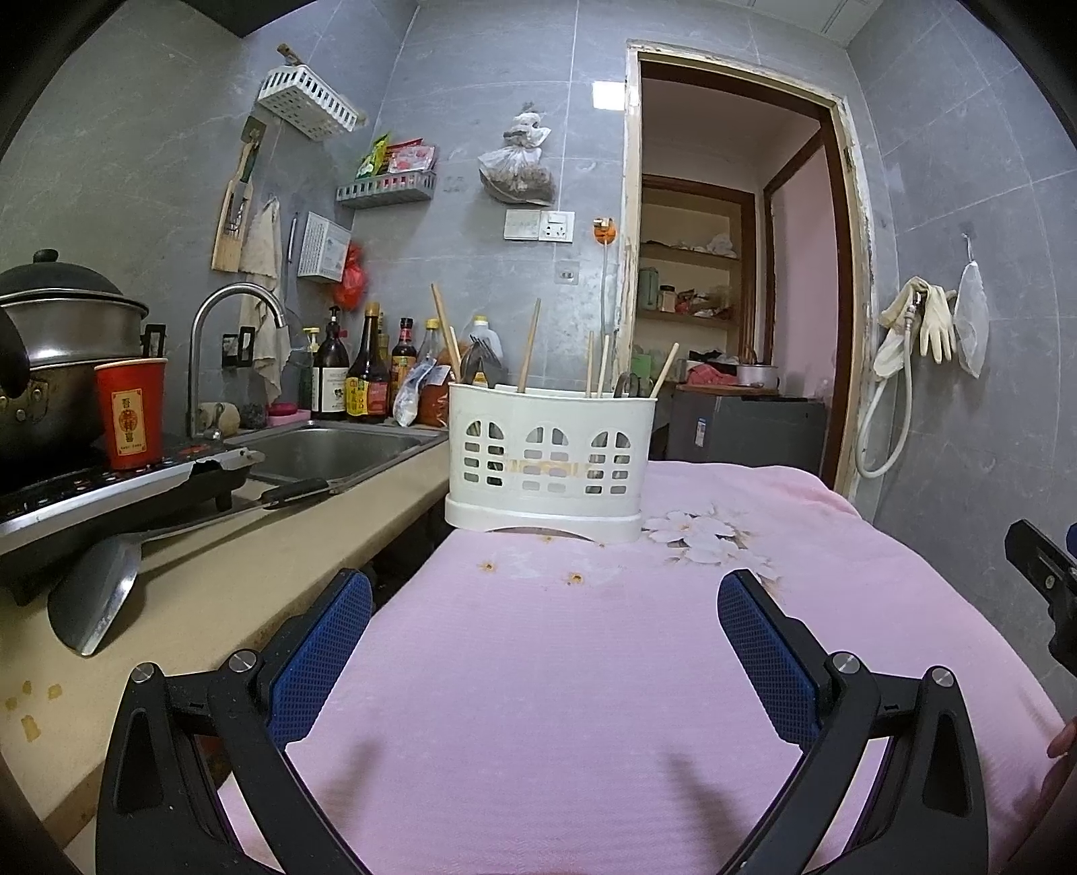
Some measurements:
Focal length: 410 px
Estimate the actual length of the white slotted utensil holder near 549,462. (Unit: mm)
171 millimeters.
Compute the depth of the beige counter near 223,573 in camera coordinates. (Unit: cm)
20.5 centimeters or so.
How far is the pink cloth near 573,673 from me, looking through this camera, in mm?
Depth: 179 millimeters.
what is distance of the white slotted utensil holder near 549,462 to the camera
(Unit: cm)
That's 33.8 centimeters.
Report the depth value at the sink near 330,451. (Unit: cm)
76.7 centimeters.
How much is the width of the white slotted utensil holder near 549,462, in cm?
I'd say 11.5 centimeters.
